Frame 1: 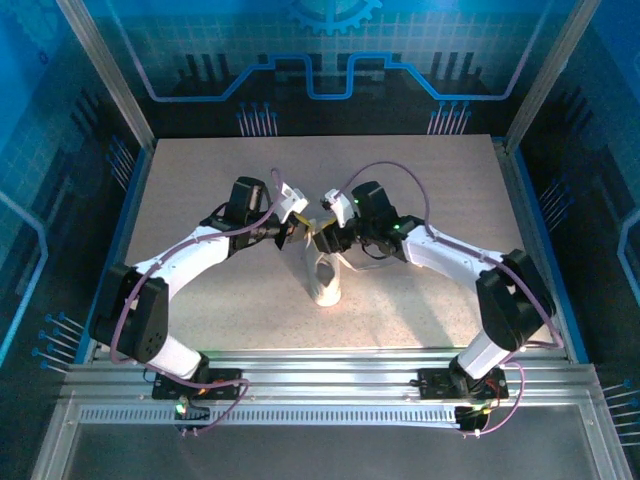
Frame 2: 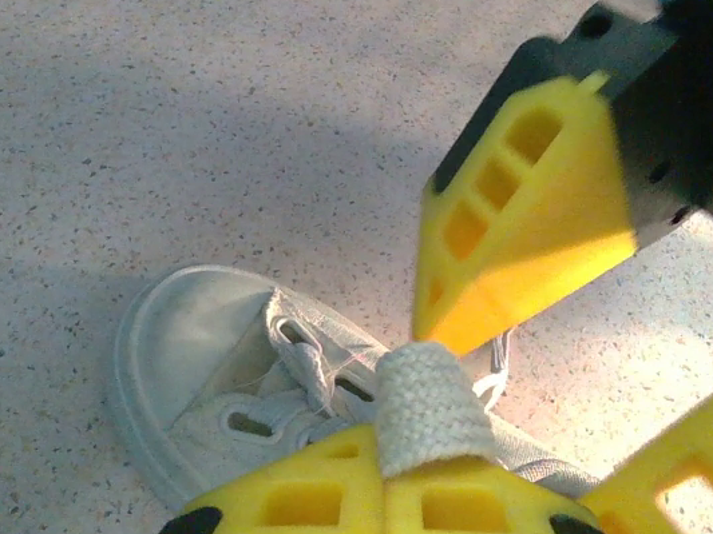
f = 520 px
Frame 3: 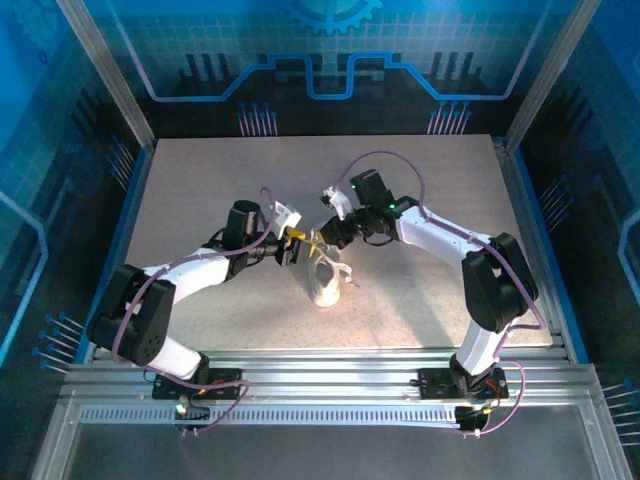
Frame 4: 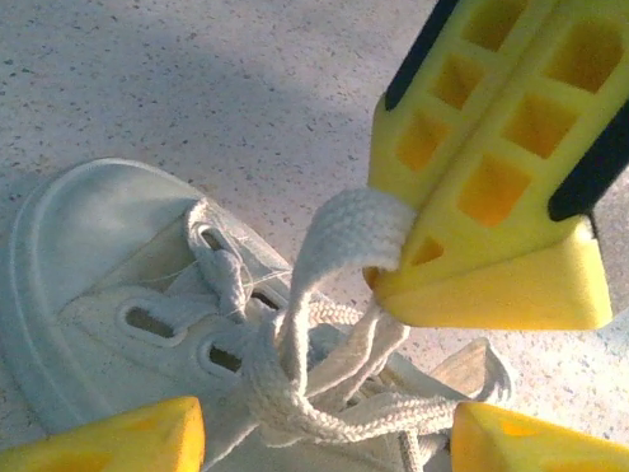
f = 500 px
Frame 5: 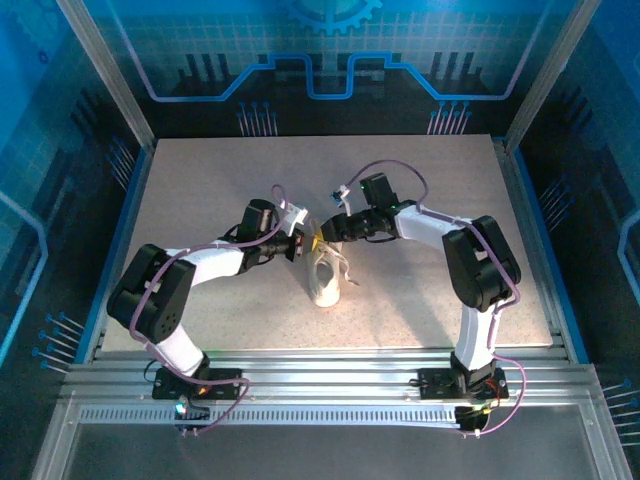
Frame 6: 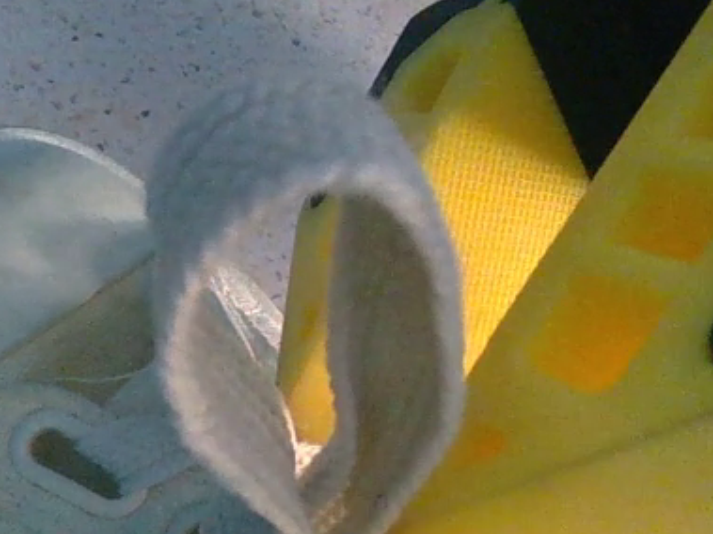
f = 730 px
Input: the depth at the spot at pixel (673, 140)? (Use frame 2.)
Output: 106 mm
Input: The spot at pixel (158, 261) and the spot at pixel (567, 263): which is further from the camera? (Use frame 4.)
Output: the spot at pixel (158, 261)
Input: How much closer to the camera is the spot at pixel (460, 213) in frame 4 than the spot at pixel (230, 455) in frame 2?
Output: 105 mm
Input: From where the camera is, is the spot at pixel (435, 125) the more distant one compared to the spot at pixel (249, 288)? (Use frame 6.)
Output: no
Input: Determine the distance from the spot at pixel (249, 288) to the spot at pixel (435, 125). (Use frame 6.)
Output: 73 mm
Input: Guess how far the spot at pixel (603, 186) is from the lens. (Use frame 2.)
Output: 106 mm
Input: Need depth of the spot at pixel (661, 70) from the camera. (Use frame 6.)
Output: 114 mm
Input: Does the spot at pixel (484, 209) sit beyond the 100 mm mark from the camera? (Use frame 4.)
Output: no
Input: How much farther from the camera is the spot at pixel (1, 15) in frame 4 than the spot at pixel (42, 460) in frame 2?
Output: 58 mm
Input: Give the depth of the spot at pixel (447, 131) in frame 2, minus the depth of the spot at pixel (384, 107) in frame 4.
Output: 255 mm
